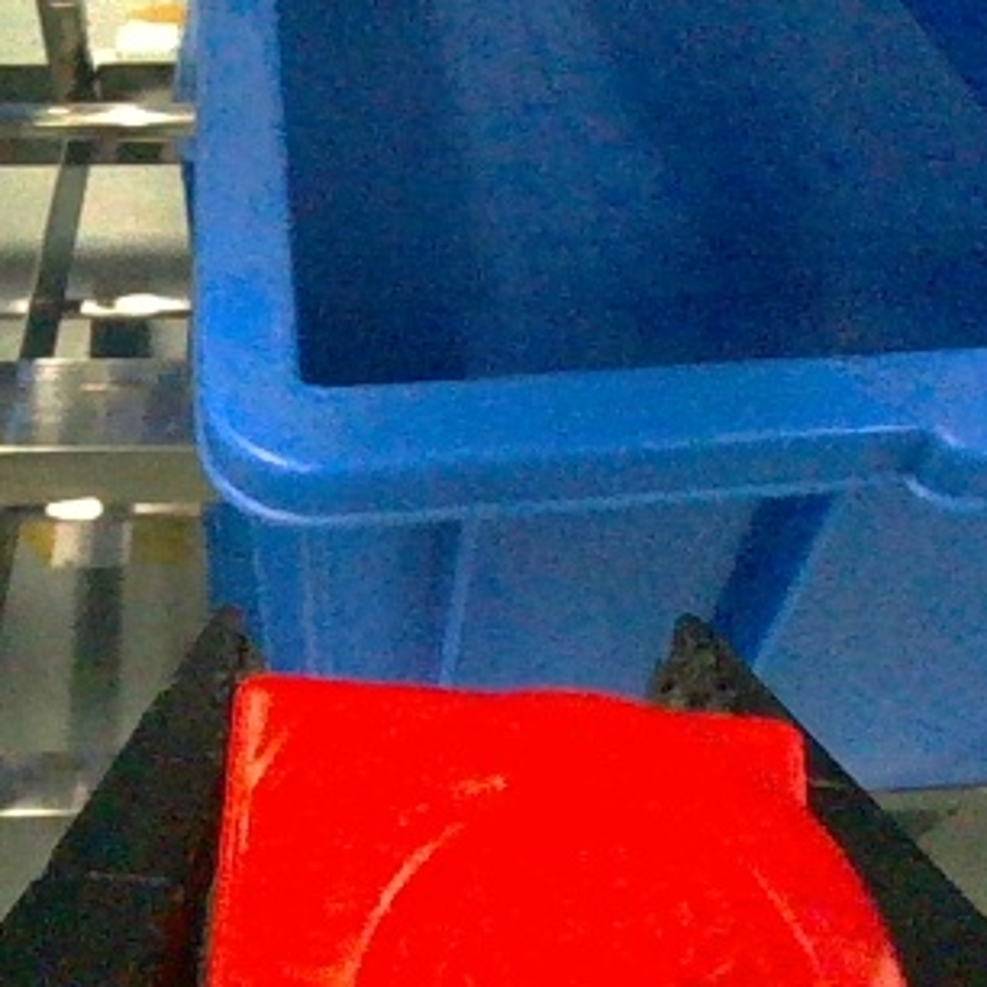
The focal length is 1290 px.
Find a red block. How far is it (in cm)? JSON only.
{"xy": [524, 898], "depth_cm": 6.2}
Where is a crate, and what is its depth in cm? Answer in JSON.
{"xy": [775, 49], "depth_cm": 61.2}
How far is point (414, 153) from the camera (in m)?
0.549
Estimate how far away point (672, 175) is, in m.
0.542
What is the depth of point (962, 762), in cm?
32.4
